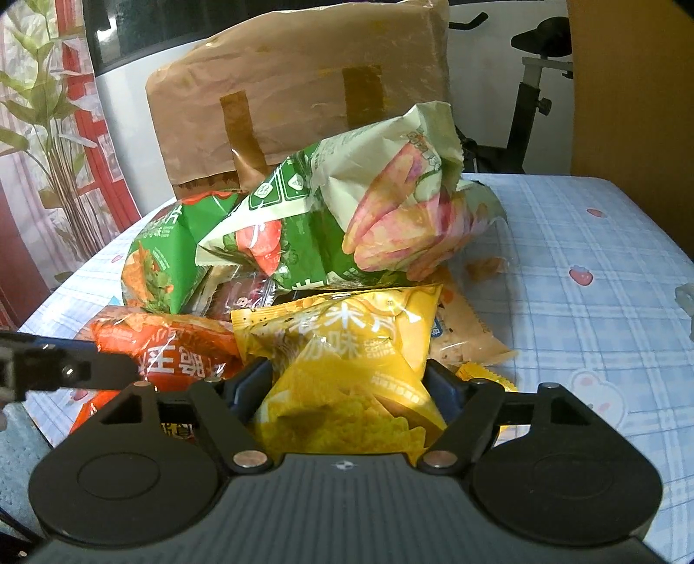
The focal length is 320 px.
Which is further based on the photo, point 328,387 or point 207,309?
point 207,309

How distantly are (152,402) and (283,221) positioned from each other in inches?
5.15

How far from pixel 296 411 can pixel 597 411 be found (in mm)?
171

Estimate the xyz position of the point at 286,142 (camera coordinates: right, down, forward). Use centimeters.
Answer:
(-4.8, -12.0, 24.8)

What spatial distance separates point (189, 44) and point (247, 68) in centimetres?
116.9

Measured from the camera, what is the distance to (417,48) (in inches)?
6.92

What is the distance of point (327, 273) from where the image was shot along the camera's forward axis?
178mm

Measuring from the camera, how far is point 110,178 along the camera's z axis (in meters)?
0.69

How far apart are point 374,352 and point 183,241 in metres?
0.20

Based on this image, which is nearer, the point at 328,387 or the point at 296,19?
the point at 328,387

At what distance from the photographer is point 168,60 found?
34.86 inches

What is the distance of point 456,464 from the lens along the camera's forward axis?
0.05 m

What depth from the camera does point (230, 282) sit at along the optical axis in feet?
0.85

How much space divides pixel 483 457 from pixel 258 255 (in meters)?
0.16

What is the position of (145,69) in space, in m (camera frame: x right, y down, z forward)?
(-0.751, -0.821, 0.847)

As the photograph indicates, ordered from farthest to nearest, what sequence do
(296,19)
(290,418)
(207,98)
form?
(207,98)
(296,19)
(290,418)

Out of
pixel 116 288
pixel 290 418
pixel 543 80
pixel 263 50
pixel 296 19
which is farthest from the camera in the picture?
pixel 543 80

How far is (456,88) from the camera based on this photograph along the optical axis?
112.9 centimetres

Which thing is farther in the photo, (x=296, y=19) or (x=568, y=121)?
(x=568, y=121)

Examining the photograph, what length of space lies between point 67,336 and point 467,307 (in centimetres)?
43.1

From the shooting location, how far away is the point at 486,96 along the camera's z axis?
3.423ft

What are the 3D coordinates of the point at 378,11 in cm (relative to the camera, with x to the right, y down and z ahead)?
(2.4, -19.0, 16.3)

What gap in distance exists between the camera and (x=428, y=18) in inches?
6.30
